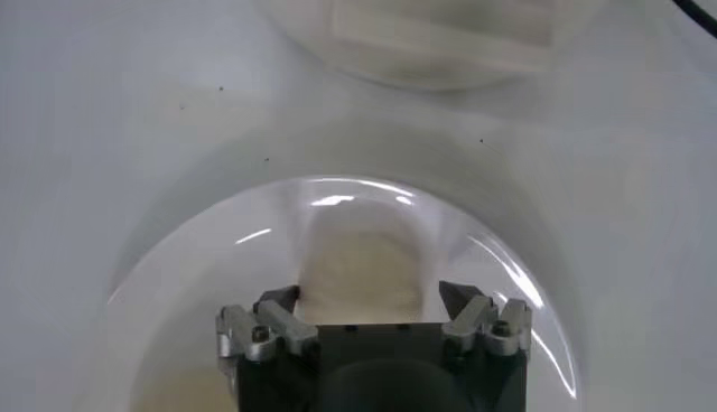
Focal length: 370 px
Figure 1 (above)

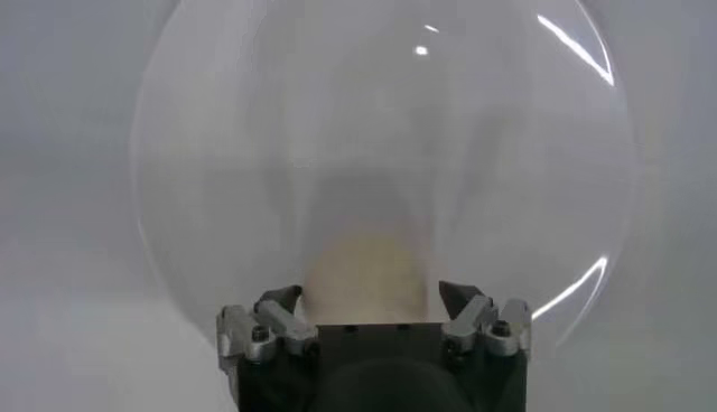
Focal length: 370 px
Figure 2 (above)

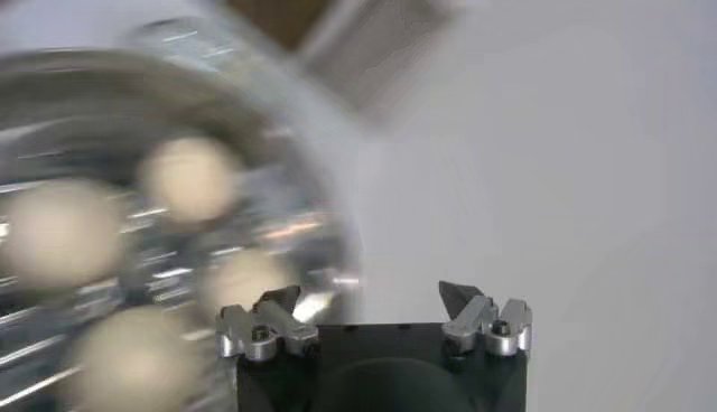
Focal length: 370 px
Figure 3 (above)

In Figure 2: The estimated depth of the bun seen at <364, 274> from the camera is 23.2cm.
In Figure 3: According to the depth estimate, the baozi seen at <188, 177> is 32.1cm from the camera.
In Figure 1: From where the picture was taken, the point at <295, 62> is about 26.8cm away.
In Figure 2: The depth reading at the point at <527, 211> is 25.8cm.
